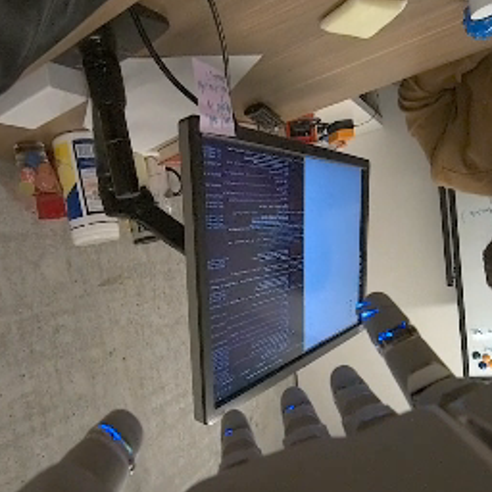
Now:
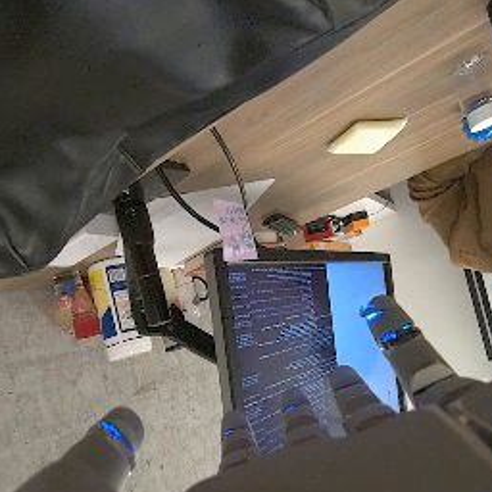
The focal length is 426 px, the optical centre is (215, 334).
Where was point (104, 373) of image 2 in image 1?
[68, 260]
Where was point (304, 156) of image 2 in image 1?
[295, 30]
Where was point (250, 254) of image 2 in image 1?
[227, 130]
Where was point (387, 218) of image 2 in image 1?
[372, 131]
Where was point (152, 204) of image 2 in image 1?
[126, 64]
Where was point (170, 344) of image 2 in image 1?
[138, 235]
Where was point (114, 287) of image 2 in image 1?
[81, 164]
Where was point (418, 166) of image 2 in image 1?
[413, 64]
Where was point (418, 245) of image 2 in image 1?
[399, 160]
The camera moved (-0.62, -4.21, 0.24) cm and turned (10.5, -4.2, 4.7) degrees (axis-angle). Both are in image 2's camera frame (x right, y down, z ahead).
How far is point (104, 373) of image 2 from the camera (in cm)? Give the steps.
Same point in image 1: (68, 260)
Lens distortion: small, but non-square pixels can throw off triangulation
Estimated depth ~ 120.6 cm
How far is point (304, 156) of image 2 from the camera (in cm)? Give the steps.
Same point in image 1: (295, 30)
Lens distortion: small, but non-square pixels can throw off triangulation
Estimated depth ~ 72.9 cm
